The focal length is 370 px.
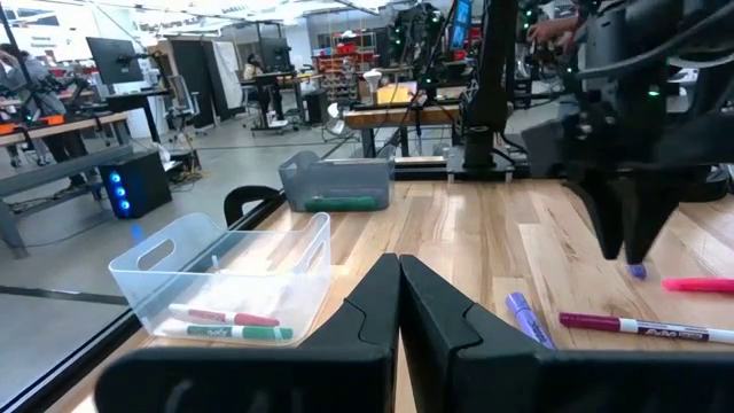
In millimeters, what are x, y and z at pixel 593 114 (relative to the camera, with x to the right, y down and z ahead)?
(173, -74, 285)

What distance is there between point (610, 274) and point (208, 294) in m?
0.419

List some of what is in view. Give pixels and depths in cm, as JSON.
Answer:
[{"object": "magenta-capped marker", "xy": [637, 327], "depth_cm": 31.9}]

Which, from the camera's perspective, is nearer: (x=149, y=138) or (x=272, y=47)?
(x=149, y=138)

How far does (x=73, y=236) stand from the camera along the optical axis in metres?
2.746

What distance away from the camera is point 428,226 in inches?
22.13

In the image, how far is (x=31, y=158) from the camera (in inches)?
111.87

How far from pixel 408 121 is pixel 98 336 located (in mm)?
1544

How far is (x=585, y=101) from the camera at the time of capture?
0.296 metres

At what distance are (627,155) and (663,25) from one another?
9.0cm

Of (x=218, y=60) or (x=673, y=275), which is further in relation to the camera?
(x=218, y=60)

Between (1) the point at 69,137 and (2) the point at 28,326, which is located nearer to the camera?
(2) the point at 28,326

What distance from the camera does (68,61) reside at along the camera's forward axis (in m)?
3.560

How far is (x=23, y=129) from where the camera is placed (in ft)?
7.942

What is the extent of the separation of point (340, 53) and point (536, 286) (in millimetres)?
4555

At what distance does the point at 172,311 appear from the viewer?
35.4 cm

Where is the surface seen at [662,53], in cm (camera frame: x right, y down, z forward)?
(19.5, -10.4, 24.5)

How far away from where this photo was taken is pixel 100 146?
340.5 centimetres
